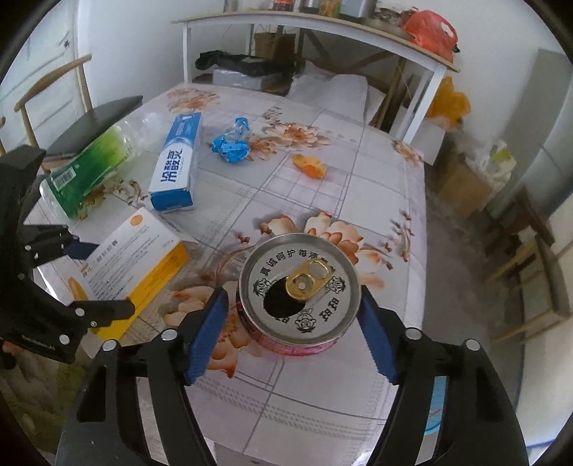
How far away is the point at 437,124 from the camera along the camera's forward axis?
109.6 cm

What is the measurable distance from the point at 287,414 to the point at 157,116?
408 millimetres

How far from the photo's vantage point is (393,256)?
0.228 metres

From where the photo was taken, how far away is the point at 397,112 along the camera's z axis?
1192 millimetres

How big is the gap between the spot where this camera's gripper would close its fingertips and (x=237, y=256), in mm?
93

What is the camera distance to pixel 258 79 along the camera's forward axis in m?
0.840

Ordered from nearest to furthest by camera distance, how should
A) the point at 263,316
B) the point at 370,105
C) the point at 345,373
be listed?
the point at 263,316 → the point at 345,373 → the point at 370,105

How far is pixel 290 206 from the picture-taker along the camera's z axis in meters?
0.250

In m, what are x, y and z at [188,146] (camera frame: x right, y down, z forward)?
(-0.132, -0.115, 0.242)

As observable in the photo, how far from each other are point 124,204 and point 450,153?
1591mm

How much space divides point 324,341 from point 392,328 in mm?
28

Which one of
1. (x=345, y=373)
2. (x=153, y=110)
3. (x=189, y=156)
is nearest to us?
(x=345, y=373)

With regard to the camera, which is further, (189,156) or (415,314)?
(189,156)

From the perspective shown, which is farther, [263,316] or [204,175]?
[204,175]

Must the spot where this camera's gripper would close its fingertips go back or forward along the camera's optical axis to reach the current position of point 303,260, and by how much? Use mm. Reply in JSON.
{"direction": "back", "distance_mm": 26}

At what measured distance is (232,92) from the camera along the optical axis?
1.512 feet

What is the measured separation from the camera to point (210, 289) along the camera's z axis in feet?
0.589

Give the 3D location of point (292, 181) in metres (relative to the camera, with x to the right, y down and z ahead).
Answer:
(-0.001, -0.070, 0.276)

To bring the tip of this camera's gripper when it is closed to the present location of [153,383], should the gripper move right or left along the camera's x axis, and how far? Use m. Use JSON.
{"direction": "left", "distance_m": 0.043}

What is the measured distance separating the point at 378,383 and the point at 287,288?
14.0 centimetres

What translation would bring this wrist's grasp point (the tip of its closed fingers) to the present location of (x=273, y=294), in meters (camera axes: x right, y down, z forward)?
(-0.010, -0.011, -0.035)

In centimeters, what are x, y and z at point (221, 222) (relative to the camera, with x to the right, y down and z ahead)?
(-7.4, -1.5, 22.3)

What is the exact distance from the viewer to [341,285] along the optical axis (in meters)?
0.098

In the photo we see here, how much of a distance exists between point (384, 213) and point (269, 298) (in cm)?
22.2

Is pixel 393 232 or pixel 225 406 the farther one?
pixel 393 232

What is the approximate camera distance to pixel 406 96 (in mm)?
1217

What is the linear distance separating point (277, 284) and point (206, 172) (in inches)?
8.87
